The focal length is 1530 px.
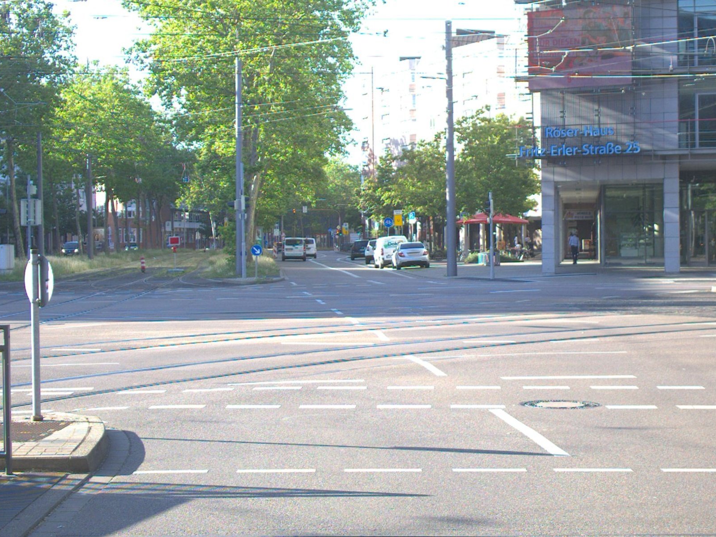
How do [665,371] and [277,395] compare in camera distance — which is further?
[665,371]

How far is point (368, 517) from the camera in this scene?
28.2 feet

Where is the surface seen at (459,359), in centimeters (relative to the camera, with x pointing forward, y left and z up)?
(2007, -133, -118)

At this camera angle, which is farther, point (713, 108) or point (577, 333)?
point (713, 108)

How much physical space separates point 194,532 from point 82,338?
17730 mm

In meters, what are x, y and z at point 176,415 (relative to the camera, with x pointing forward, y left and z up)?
(13.72, 1.62, -1.30)

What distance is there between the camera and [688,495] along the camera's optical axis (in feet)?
31.0

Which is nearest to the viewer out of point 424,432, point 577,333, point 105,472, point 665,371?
point 105,472

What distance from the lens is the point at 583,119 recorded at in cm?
6405

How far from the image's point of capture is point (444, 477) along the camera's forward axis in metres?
10.0

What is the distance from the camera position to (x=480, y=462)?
10.8 metres

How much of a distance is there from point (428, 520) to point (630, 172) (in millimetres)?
56167

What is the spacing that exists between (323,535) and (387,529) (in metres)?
0.39

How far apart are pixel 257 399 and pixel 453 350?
737cm

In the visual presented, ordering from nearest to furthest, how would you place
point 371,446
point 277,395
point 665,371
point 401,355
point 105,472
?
point 105,472 < point 371,446 < point 277,395 < point 665,371 < point 401,355

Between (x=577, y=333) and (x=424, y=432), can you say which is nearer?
(x=424, y=432)

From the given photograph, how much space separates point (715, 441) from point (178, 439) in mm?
4183

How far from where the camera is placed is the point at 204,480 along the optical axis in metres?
9.99

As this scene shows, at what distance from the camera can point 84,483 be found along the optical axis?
9862 mm

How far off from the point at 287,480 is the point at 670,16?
55396mm

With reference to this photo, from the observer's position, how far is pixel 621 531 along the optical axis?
8110mm

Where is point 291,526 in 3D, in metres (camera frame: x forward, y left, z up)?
(8.34, 0.36, -1.39)

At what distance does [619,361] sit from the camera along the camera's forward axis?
19.0 m
